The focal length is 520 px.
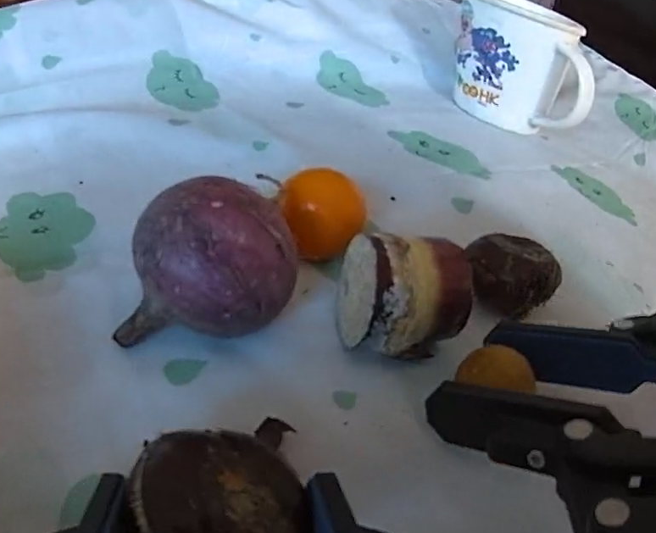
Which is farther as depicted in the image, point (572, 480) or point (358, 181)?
point (358, 181)

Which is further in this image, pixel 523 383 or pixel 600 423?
pixel 523 383

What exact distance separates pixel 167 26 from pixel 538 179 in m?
0.26

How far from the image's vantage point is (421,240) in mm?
165

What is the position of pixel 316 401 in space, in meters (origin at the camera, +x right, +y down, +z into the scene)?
(-0.003, 0.039, 0.149)

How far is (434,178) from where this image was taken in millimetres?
270

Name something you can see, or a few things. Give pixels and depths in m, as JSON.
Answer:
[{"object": "purple round root", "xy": [214, 258], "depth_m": 0.133}, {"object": "cut chunk", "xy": [407, 297], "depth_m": 0.151}, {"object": "dark brown round fruit", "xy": [220, 524], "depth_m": 0.089}]

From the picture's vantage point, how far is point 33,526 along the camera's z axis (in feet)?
0.33

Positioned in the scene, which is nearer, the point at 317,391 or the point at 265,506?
the point at 265,506

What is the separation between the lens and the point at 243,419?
140 millimetres

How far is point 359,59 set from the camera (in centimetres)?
38.1

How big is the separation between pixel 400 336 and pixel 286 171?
0.12 m

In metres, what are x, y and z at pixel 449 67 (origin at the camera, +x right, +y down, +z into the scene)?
(0.109, -0.172, 0.416)

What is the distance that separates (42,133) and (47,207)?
7.7 cm

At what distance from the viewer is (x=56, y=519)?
0.10 m

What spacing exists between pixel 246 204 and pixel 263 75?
23.5 centimetres

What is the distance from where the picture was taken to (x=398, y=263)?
6.00 inches

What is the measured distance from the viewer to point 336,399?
150 mm
